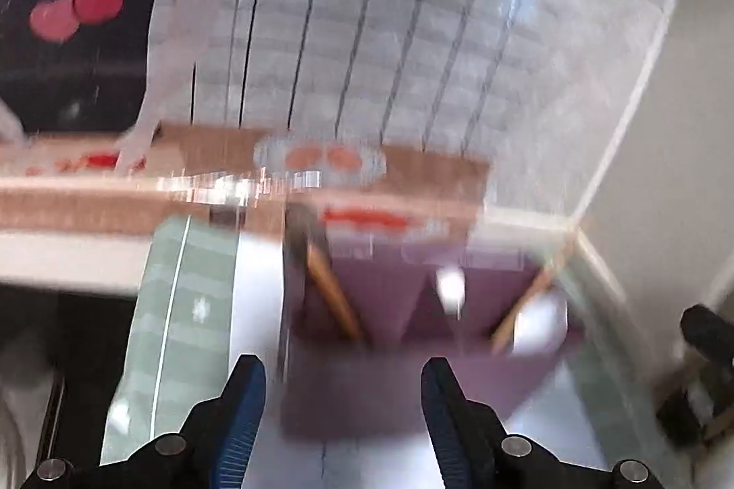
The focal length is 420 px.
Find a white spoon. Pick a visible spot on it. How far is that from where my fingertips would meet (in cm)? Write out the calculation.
Where the fingertips would meet: pixel (340, 364), depth ≈ 13.1 cm
White spoon: pixel (451, 286), depth ≈ 26.1 cm
Ahead = object depth - fingertip depth = 26.1 - 13.1 = 13.0 cm
Right of the fingertips ≈ 7.1 cm
Down from the fingertips ≈ -1.5 cm
Straight-line distance = sqrt(ahead^2 + right^2 + down^2) = sqrt(13.0^2 + 7.1^2 + (-1.5)^2) = 14.9 cm
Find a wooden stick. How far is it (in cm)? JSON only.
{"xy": [532, 290], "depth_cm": 27.5}
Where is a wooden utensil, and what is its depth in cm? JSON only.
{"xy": [329, 283], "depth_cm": 23.3}
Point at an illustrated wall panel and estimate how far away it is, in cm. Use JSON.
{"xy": [339, 23], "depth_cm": 28.2}
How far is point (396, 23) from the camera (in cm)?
28.6
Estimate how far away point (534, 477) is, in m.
0.06
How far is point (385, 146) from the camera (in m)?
0.36
